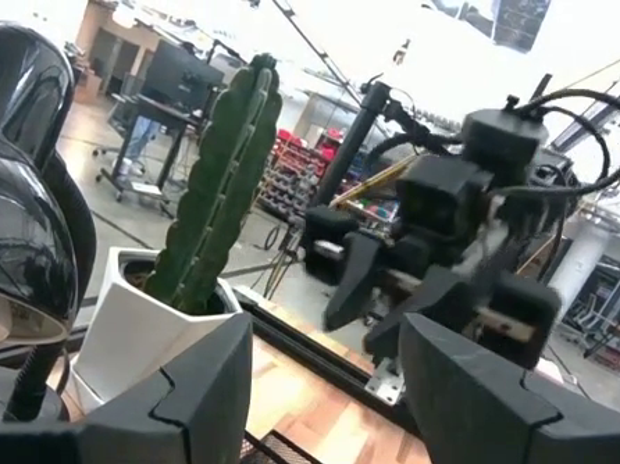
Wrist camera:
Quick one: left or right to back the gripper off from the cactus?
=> Right.
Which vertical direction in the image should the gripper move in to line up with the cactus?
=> Up.
